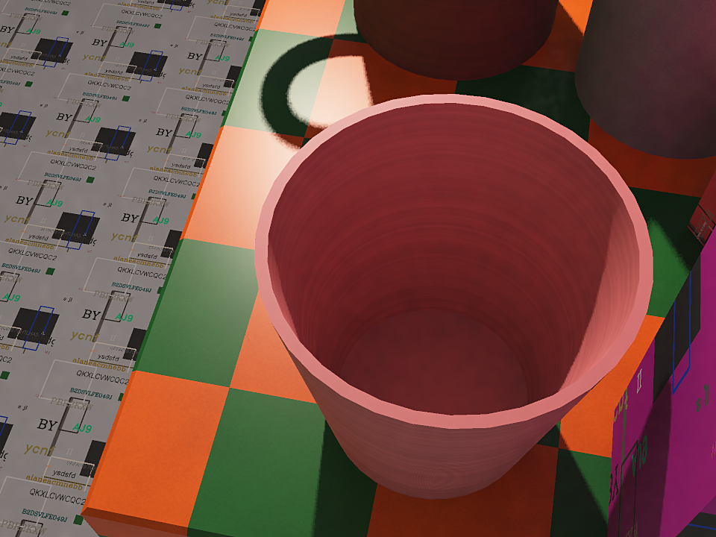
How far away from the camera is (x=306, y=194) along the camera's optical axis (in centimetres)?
23.8

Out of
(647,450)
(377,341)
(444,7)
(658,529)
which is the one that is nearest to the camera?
(658,529)

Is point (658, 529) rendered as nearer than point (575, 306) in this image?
Yes

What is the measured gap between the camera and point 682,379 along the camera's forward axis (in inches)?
8.30

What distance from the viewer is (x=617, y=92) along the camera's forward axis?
33.0 cm

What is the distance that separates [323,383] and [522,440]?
2.01 inches

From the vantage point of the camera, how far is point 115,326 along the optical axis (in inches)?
50.84

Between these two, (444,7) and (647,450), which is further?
(444,7)

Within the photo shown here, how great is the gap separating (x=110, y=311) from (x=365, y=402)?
1159 millimetres

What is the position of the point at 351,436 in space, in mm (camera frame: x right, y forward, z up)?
(-2, 236, -42)

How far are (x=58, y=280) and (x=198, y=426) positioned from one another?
1.108m

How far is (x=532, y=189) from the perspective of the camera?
0.252 metres

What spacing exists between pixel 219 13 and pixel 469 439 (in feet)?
4.927

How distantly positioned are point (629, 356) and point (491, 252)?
6.1cm

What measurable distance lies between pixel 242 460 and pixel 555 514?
9.3 centimetres

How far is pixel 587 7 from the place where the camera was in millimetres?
382

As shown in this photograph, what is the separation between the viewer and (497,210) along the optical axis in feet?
0.867

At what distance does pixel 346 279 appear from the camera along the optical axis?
27.5cm

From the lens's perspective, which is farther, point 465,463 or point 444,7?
point 444,7

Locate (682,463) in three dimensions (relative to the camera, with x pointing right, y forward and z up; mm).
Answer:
(69, 200, -41)

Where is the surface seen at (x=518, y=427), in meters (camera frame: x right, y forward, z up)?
(0.034, 0.200, -0.034)

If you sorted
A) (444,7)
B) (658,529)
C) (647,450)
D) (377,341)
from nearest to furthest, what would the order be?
(658,529) < (647,450) < (377,341) < (444,7)

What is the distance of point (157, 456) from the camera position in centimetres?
28.4
